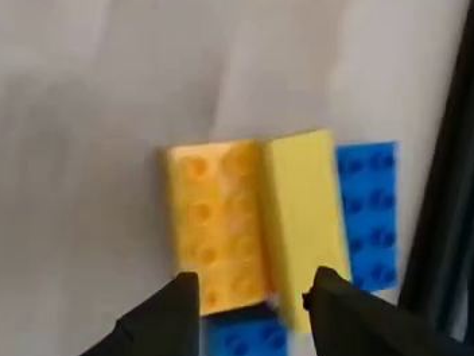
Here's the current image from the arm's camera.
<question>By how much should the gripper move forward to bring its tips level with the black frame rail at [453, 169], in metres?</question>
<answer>Roughly 0.096 m ahead of the tips.</answer>
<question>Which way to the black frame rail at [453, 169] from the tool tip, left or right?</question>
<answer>The answer is right.</answer>
